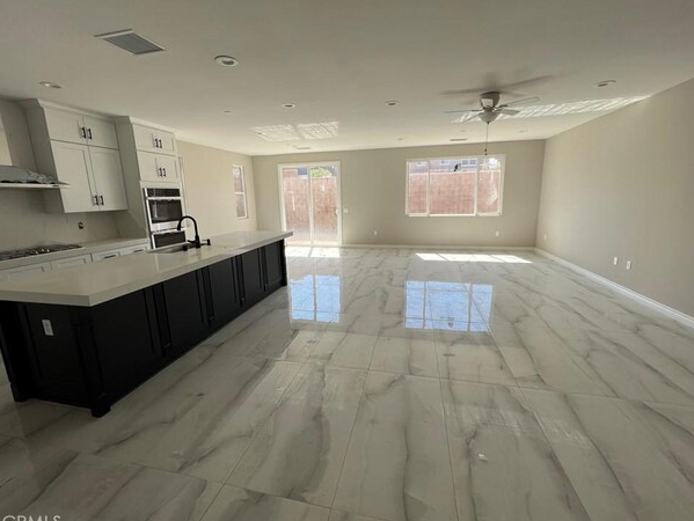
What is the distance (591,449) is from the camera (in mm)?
1759

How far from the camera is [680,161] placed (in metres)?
3.35

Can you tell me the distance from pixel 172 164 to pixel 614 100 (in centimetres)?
652

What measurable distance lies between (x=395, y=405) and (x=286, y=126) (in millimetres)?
4514

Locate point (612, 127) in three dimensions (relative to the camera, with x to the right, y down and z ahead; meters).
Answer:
(3.97, -1.99, 4.50)

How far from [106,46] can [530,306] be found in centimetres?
501

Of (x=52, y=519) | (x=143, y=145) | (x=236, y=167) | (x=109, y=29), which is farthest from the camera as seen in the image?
(x=236, y=167)

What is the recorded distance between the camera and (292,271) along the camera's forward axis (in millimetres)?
6034

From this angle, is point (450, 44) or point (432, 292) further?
point (432, 292)

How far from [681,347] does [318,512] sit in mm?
3572

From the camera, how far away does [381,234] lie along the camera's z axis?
8.14 metres

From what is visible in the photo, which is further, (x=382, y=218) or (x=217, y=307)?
(x=382, y=218)

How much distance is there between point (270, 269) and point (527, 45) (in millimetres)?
3926

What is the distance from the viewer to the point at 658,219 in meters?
3.69

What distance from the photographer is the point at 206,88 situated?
10.4 ft

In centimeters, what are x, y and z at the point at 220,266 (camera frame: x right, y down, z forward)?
(-144, 7, 346)

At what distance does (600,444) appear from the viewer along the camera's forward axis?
1.80m

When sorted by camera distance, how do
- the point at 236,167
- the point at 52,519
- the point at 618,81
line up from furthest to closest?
1. the point at 236,167
2. the point at 618,81
3. the point at 52,519

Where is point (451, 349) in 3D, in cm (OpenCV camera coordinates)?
(99, 84, 291)

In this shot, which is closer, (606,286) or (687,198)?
(687,198)

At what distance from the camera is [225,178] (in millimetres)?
7312

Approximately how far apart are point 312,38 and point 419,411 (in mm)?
2799

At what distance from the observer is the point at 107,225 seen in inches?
181
